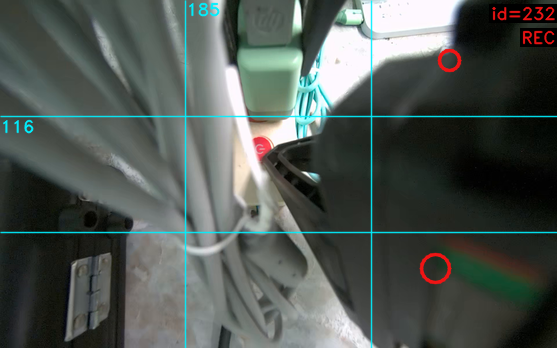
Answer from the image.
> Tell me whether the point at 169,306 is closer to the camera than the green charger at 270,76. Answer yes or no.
No
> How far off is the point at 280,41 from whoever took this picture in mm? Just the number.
72
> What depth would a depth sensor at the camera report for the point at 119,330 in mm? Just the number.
127
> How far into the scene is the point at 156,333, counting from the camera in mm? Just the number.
131
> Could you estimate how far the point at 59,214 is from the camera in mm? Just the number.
95
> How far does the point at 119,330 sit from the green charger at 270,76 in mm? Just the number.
171
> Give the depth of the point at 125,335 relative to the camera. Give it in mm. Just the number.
131
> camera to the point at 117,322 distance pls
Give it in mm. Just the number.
125
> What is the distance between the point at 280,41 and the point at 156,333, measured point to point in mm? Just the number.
177
